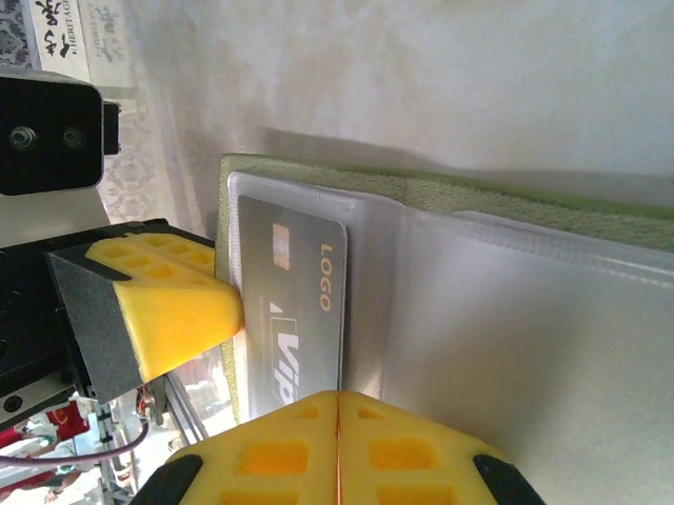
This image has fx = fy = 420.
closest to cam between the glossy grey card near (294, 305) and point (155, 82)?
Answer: In the depth comparison of the glossy grey card near (294, 305) and point (155, 82), the closer one is the glossy grey card near (294, 305).
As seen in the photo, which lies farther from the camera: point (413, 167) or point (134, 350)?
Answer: In this photo, of point (413, 167) and point (134, 350), the more distant one is point (134, 350).
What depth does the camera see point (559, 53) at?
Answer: The z-distance from the camera to point (559, 53) is 61 millimetres.
